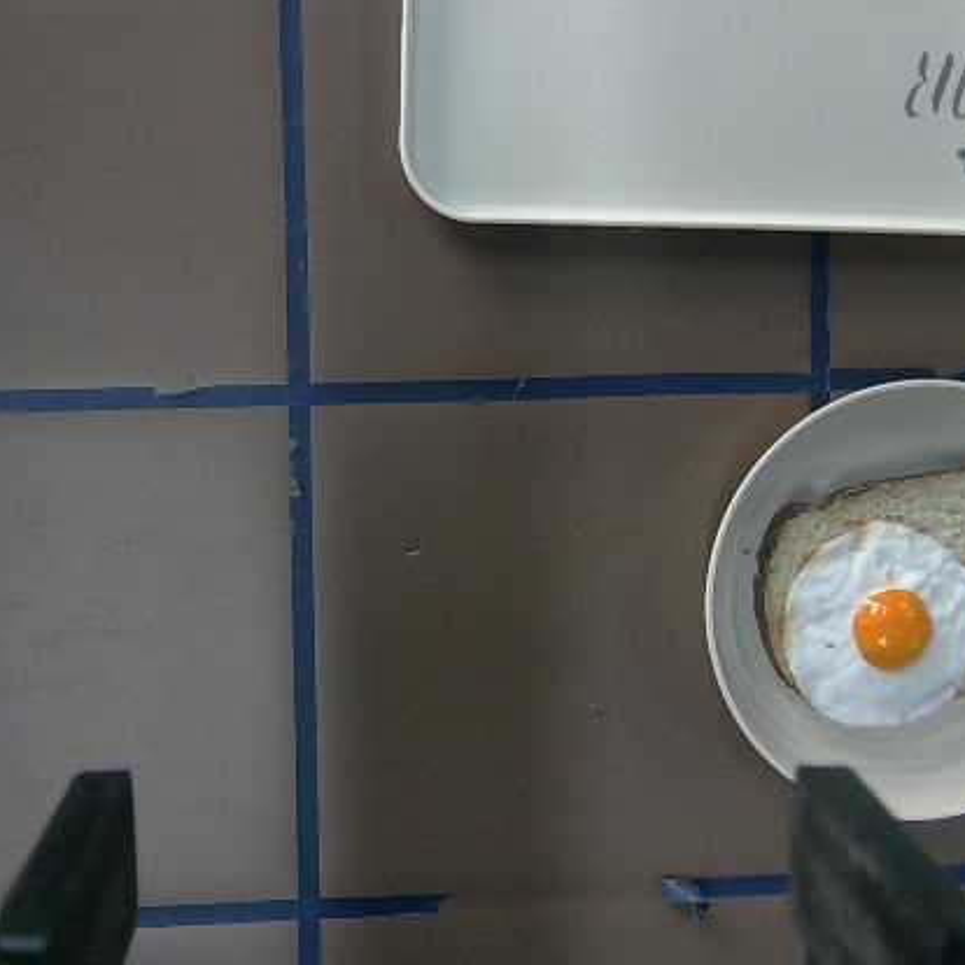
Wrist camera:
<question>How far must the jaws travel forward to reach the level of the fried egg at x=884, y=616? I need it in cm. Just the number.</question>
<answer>30.7</answer>
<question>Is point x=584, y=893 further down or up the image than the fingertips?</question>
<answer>down</answer>
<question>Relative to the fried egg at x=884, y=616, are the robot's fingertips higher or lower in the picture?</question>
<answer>lower</answer>
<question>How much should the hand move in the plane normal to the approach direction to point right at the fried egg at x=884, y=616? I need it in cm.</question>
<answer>20.9 to the right / 6.7 down</answer>
